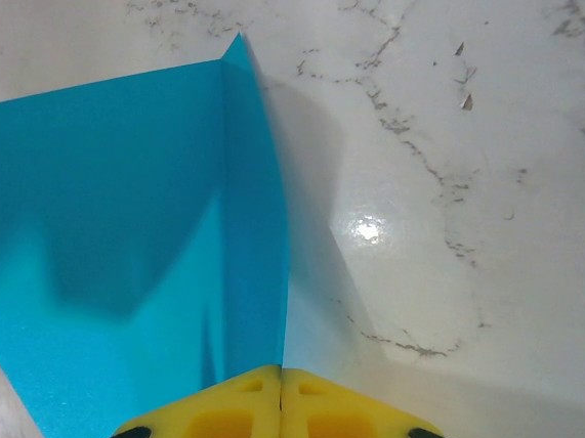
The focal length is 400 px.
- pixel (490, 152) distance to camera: 0.07 m
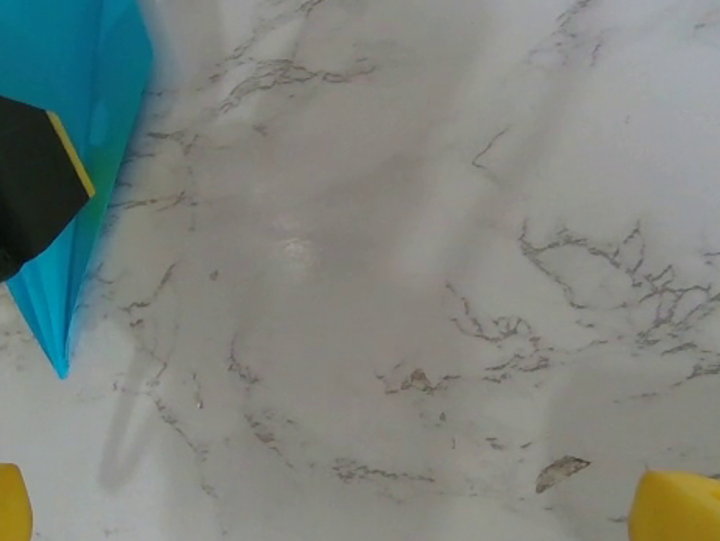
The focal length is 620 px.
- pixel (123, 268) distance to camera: 0.24 m
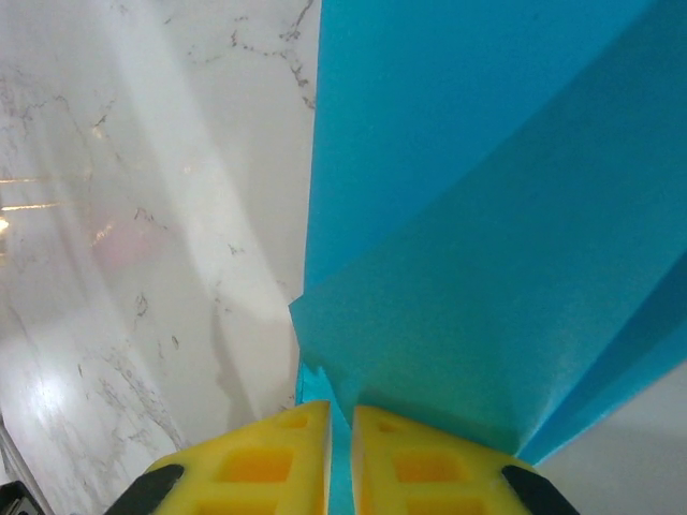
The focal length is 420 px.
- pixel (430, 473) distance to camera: 0.07 m
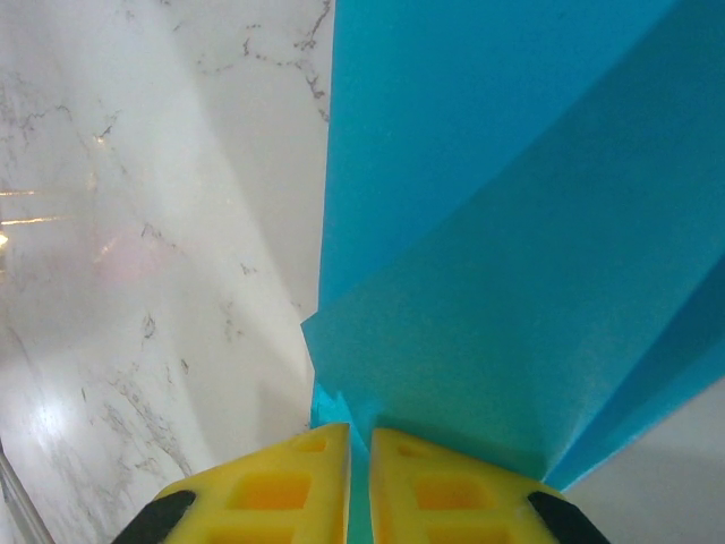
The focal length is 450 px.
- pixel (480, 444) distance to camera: 0.07 m
